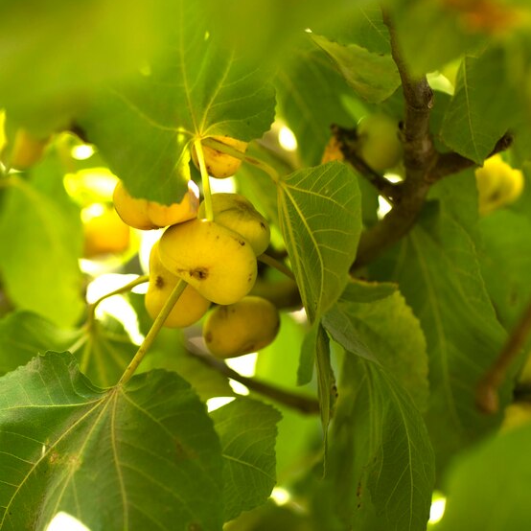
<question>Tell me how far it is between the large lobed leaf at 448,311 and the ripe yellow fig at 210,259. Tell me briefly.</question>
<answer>They're about 237 mm apart.</answer>
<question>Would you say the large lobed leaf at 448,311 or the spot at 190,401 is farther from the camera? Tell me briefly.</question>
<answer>My answer is the large lobed leaf at 448,311.</answer>
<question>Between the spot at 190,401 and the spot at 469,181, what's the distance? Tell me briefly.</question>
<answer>About 215 mm apart.</answer>
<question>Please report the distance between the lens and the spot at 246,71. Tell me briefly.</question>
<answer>About 532 mm.</answer>
